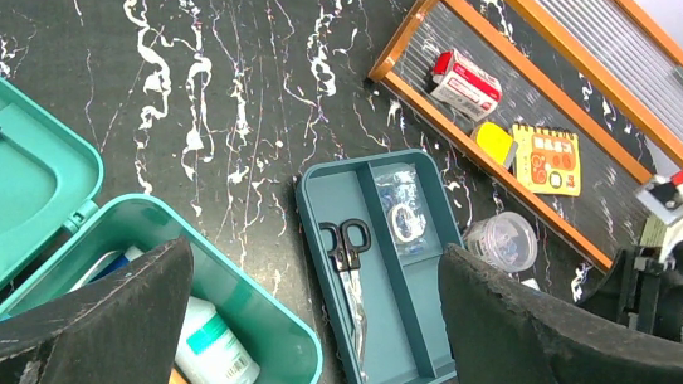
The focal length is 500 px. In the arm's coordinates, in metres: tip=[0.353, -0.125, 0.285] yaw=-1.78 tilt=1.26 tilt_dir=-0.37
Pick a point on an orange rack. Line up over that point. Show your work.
Orange rack: pixel (579, 62)
Where the gripper would land: (160, 324)
Offset right in the picture ≈ 0.311 m
Offset up in the picture ≈ 0.229 m
Picture right, in the arm's axes = (cos(yaw), sin(yaw)) = (cos(-1.78), sin(-1.78)) = (-0.208, -0.978)
Picture up, in the arm's axes = (-sin(yaw), cos(yaw)) = (0.978, -0.208)
Move = offset right × picture right + offset up × picture up = 0.311 × (-0.208, -0.978) + 0.229 × (0.978, -0.208) = (0.159, -0.352) m
Target = tip + move = (0.353, -0.125) + (0.159, -0.352) = (0.512, -0.477) m
Distance to move = √(0.159² + (-0.352)²) = 0.386 m
Already lined up (within 0.02 m)? 0.386 ≥ 0.02, so no
